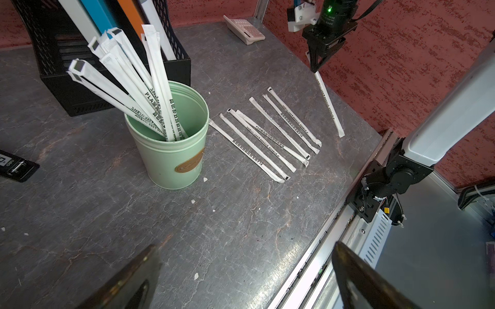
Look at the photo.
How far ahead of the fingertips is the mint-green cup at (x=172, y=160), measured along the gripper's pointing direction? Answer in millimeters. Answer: 150 mm
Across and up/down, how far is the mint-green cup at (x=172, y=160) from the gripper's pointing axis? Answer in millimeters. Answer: 102 mm left / 30 mm down
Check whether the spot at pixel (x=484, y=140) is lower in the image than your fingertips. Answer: no
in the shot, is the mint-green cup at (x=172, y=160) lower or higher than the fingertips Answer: higher
